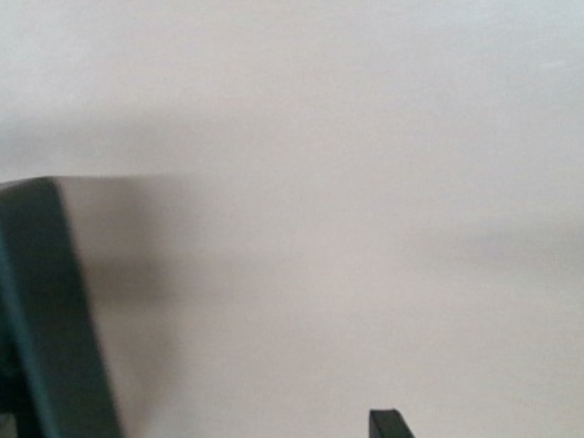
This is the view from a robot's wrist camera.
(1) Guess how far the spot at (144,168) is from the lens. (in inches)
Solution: approximately 14.5 inches
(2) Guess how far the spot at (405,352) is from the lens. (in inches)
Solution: approximately 15.6 inches
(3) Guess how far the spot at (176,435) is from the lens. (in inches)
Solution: approximately 16.6 inches
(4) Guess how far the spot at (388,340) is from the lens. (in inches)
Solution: approximately 15.5 inches
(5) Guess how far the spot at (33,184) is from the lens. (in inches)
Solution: approximately 13.6 inches
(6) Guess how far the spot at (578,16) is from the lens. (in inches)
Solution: approximately 13.3 inches
